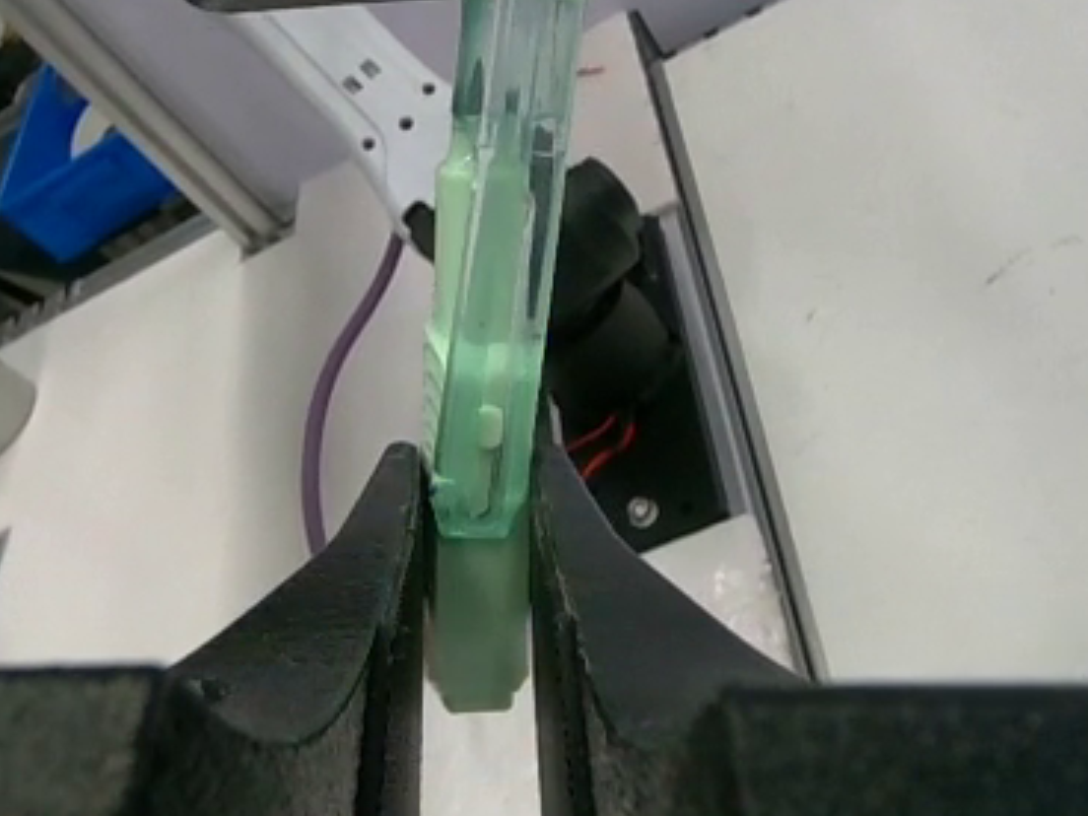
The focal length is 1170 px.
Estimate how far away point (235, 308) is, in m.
0.799
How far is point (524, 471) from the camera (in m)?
0.124
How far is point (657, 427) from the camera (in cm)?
53.5
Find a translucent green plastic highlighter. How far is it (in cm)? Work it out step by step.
Position in the image: (504, 214)
Edge pixels: (437, 301), (549, 311)
Span in pixels = √((549 − 437)² + (311 − 301)²) = 112 px
True span ≈ 1.1 cm
Distance = focal length × true span ÷ span in pixels = 1170 × 1.1 ÷ 112 = 11.5 cm
